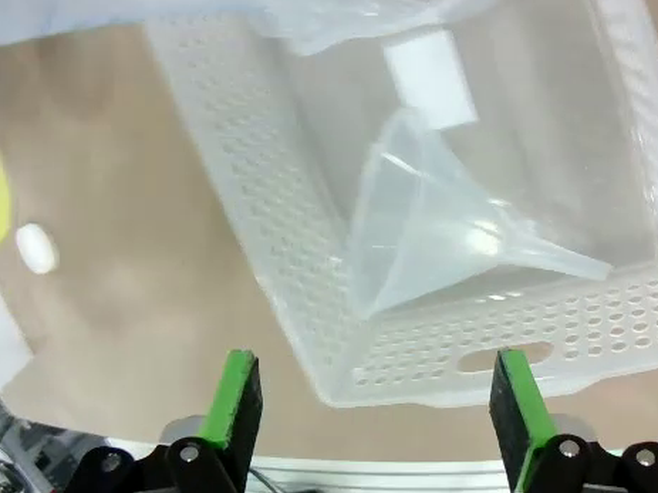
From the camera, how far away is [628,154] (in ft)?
0.774

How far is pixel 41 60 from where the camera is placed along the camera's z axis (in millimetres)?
379

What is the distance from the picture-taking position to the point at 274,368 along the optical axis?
0.412 meters

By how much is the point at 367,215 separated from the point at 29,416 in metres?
0.760

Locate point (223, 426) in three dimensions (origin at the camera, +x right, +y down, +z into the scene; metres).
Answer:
(-0.023, 0.039, 0.107)

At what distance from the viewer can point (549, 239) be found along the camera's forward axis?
0.275 metres

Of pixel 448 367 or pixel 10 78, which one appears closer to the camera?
pixel 448 367

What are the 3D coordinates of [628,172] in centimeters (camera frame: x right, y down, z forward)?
(15.9, -3.9, 24.0)

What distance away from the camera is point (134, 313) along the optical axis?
0.462 metres

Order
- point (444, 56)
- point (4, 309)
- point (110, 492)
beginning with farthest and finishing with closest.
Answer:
point (4, 309)
point (444, 56)
point (110, 492)

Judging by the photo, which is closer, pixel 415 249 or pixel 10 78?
pixel 415 249

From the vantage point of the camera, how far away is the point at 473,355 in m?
0.271

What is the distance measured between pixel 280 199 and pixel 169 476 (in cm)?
21.0

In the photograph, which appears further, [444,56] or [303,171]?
[303,171]

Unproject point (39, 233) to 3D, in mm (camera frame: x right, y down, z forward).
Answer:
(-297, -11, 471)

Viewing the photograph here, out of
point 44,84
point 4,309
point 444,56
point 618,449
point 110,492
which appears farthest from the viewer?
point 4,309

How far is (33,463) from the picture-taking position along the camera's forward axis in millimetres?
1513

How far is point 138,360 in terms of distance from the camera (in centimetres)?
49.6

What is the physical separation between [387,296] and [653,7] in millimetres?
236

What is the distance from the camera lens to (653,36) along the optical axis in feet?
0.489

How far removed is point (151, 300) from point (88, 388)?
0.232 metres

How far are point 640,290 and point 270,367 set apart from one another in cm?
28.4

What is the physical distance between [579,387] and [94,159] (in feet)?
1.274
